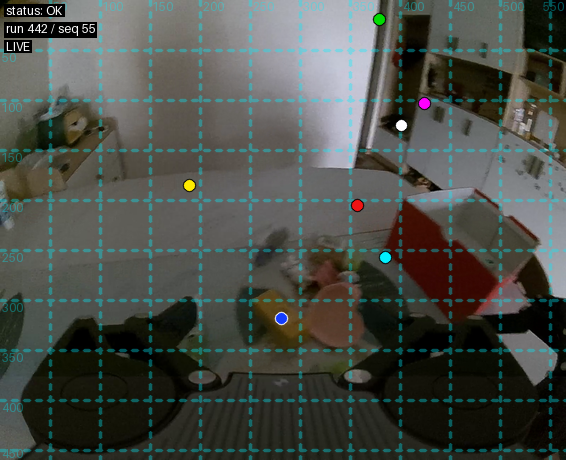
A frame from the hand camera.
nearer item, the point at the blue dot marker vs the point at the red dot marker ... the point at the blue dot marker
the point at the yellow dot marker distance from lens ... 59cm
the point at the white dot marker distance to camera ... 262cm
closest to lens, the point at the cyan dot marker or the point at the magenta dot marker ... the point at the cyan dot marker
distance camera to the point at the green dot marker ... 220cm
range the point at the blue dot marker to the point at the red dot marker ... 38cm
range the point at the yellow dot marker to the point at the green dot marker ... 327cm
